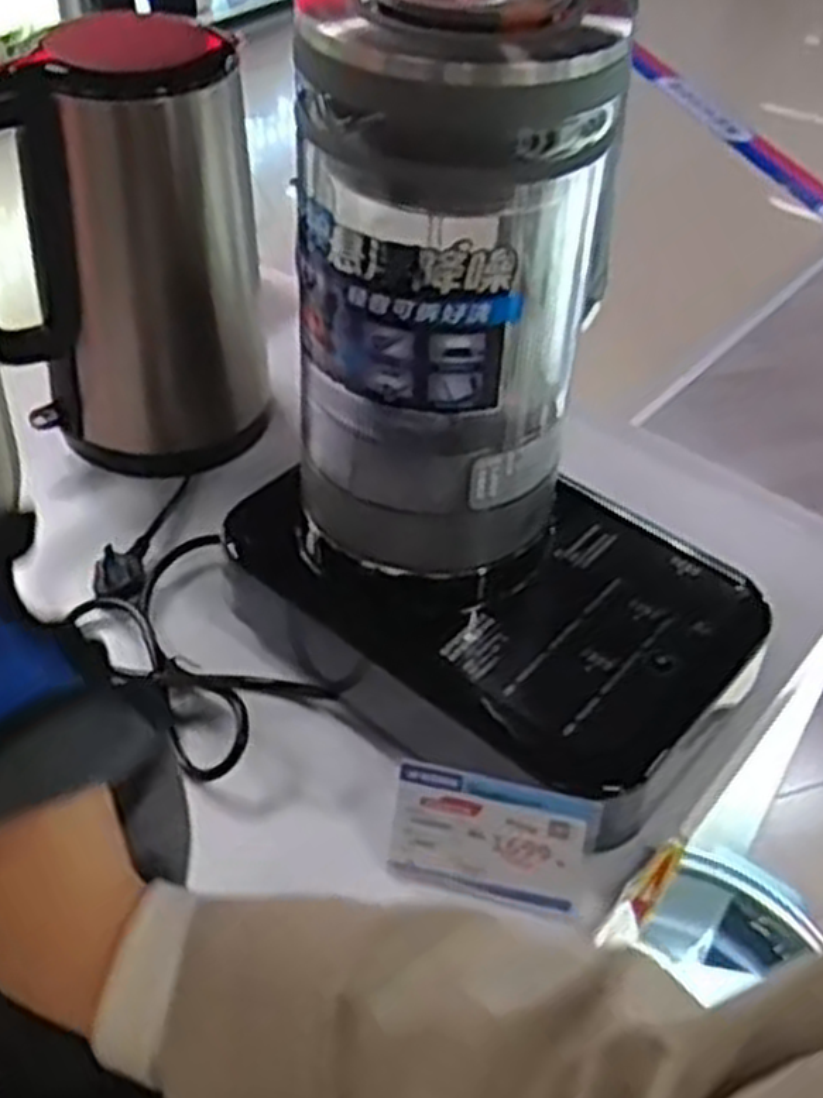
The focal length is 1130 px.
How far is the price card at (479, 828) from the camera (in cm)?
57.3
